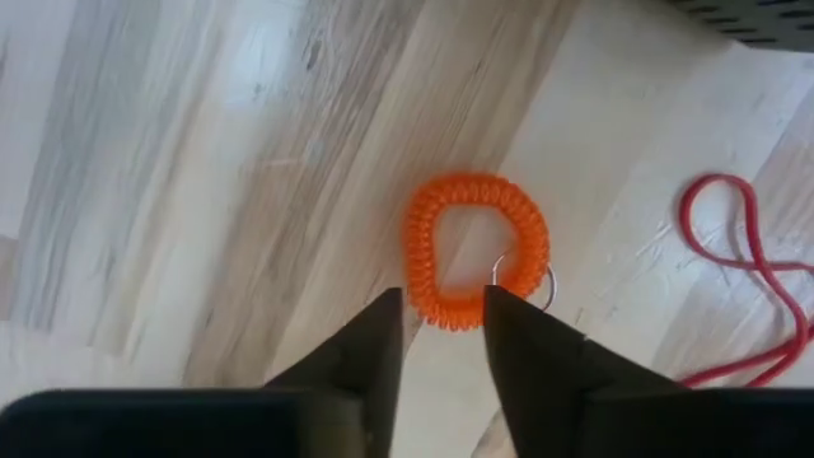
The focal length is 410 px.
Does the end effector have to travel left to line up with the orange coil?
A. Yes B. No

B. No

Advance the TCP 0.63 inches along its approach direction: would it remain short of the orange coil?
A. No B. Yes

B. Yes

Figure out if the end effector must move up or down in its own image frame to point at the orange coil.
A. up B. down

A. up

